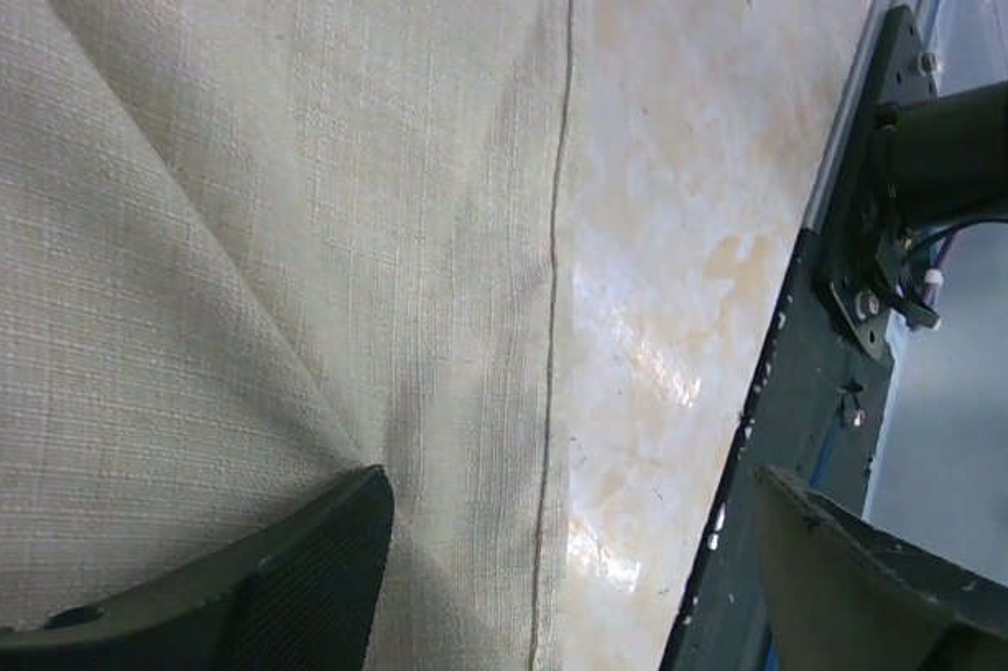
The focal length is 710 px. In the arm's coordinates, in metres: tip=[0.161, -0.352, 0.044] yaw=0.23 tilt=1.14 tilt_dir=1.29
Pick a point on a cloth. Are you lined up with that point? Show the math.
Cloth: pixel (216, 198)
Going straight down, the gripper lands at: (463, 478)
Error right in the picture ≈ -0.061 m
Error up in the picture ≈ 0.055 m
Picture right, in the arm's axes = (cos(yaw), sin(yaw)) = (cos(0.23), sin(0.23)) = (0.974, 0.228)
Picture up, in the arm's axes = (-sin(yaw), cos(yaw)) = (-0.228, 0.974)
Move = error right × picture right + error up × picture up = -0.061 × (0.974, 0.228) + 0.055 × (-0.228, 0.974) = (-0.072, 0.040) m
New position = tip + move = (0.161, -0.352) + (-0.072, 0.040) = (0.089, -0.312) m
Distance to move = √((-0.072)² + 0.040²) = 0.082 m
Lined up (within 0.02 m)? 0.082 ≥ 0.02, so no
